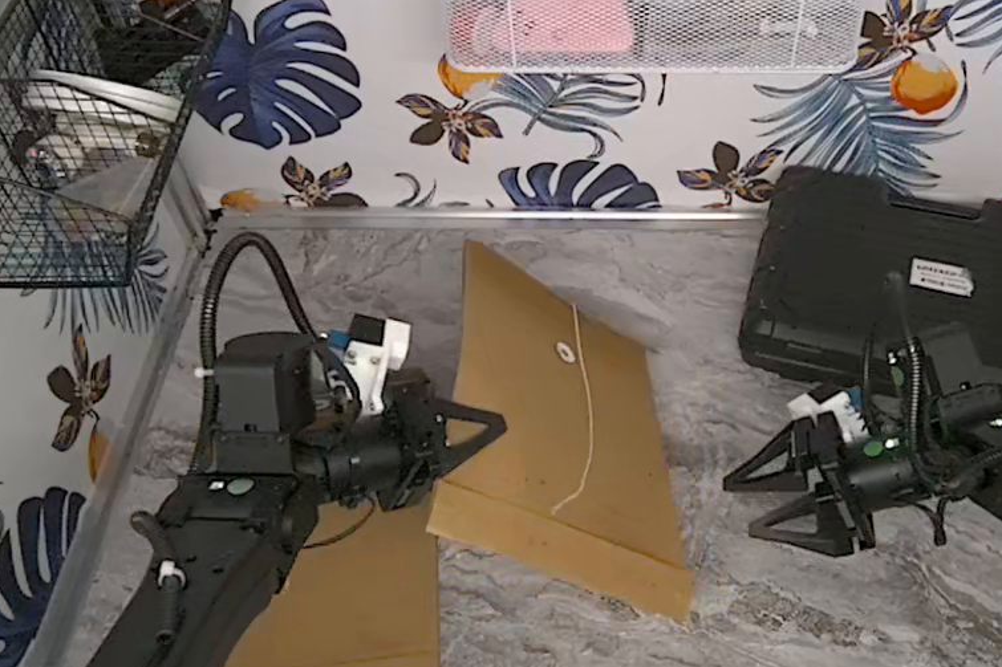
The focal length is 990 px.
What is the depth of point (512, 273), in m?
0.951
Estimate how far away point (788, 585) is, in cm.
94.1
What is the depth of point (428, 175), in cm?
125.2
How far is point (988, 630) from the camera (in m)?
0.913
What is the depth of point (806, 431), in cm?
78.8
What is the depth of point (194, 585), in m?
0.539
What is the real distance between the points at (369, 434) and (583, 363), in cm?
26.5
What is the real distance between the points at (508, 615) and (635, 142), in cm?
57.9
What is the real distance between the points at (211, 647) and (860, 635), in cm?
59.0
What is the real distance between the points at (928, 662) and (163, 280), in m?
0.969
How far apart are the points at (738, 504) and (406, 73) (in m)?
0.602
